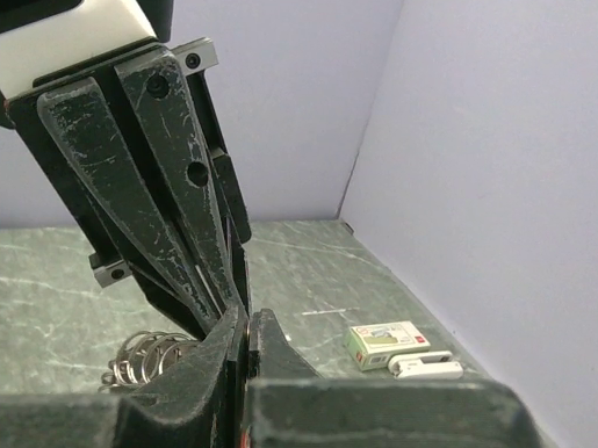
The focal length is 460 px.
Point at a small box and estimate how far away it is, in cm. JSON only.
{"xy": [370, 344], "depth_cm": 63.1}
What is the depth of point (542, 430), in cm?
62.1
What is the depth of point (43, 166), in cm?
16.5
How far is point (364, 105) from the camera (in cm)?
90.1
